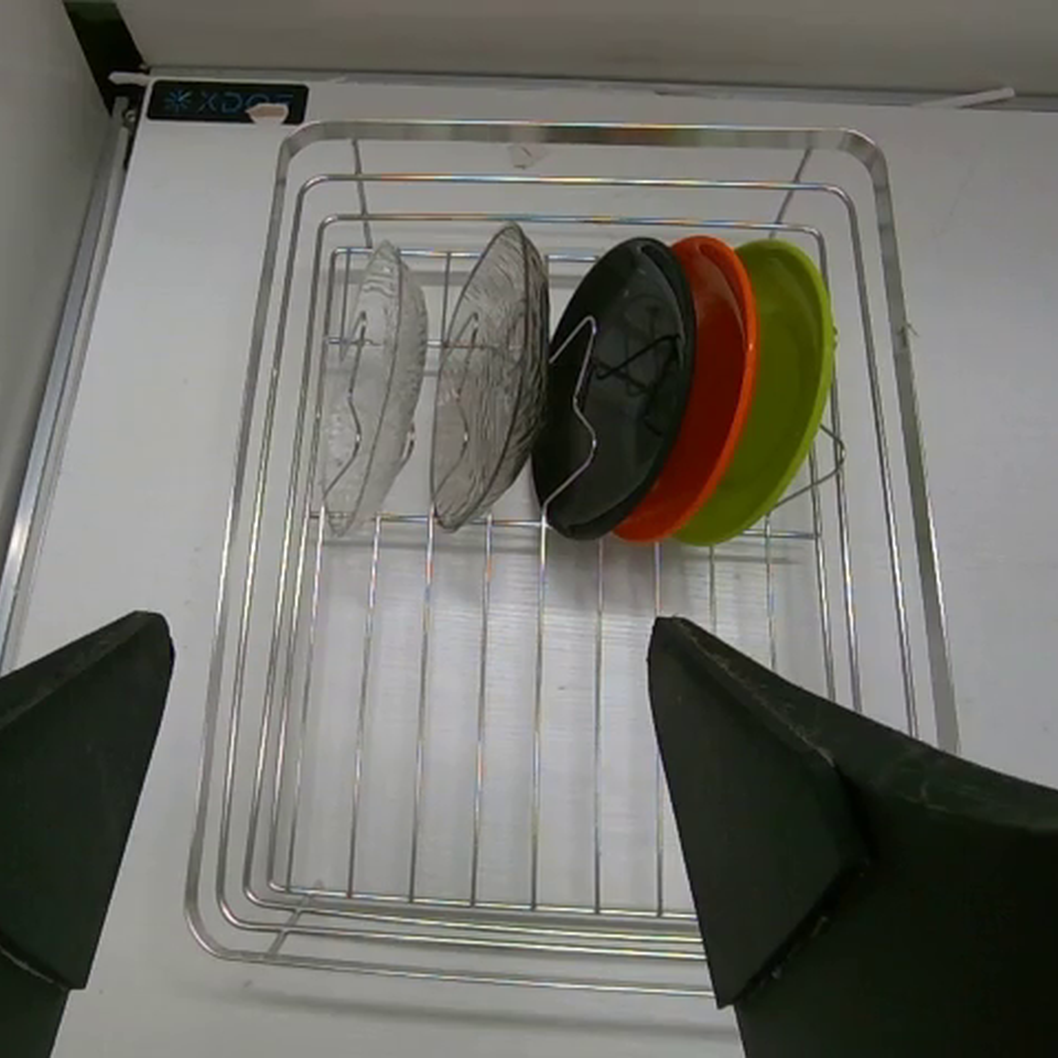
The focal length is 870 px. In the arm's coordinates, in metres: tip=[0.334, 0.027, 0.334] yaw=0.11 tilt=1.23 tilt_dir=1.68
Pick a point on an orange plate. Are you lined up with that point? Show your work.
Orange plate: pixel (724, 380)
Where the gripper would land if lowered vertically: (437, 775)
Error right in the image ~ 0.124 m
Error up in the image ~ 0.152 m
Image right, in the arm's axes = (cos(yaw), sin(yaw)) = (cos(0.11), sin(0.11)) = (0.994, 0.110)
Image up, in the arm's axes = (-sin(yaw), cos(yaw)) = (-0.110, 0.994)
Move = error right * image right + error up * image up = 0.124 * (0.994, 0.110) + 0.152 * (-0.110, 0.994) = (0.107, 0.165) m
Target = tip + move = (0.334, 0.027) + (0.107, 0.165) = (0.441, 0.192) m
Distance to move = sqrt(0.107**2 + 0.165**2) = 0.197 m
Lined up (within 0.02 m)? 0.197 >= 0.02, so no
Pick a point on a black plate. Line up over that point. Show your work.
Black plate: pixel (635, 292)
Where the gripper would land if lowered vertically: (437, 775)
Error right in the image ~ 0.096 m
Error up in the image ~ 0.213 m
Image right, in the arm's axes = (cos(yaw), sin(yaw)) = (cos(0.11), sin(0.11)) = (0.994, 0.110)
Image up, in the arm's axes = (-sin(yaw), cos(yaw)) = (-0.110, 0.994)
Move = error right * image right + error up * image up = 0.096 * (0.994, 0.110) + 0.213 * (-0.110, 0.994) = (0.072, 0.222) m
Target = tip + move = (0.334, 0.027) + (0.072, 0.222) = (0.406, 0.249) m
Distance to move = sqrt(0.072**2 + 0.222**2) = 0.233 m
Already lined up (within 0.02 m)? 0.233 >= 0.02, so no
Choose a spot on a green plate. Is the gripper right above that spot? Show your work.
Green plate: pixel (792, 375)
Where the gripper would land if lowered vertically: (437, 775)
Error right in the image ~ 0.157 m
Error up in the image ~ 0.159 m
Image right, in the arm's axes = (cos(yaw), sin(yaw)) = (cos(0.11), sin(0.11)) = (0.994, 0.110)
Image up, in the arm's axes = (-sin(yaw), cos(yaw)) = (-0.110, 0.994)
Move = error right * image right + error up * image up = 0.157 * (0.994, 0.110) + 0.159 * (-0.110, 0.994) = (0.139, 0.175) m
Target = tip + move = (0.334, 0.027) + (0.139, 0.175) = (0.473, 0.202) m
Distance to move = sqrt(0.139**2 + 0.175**2) = 0.223 m
Lined up (within 0.02 m)? 0.223 >= 0.02, so no
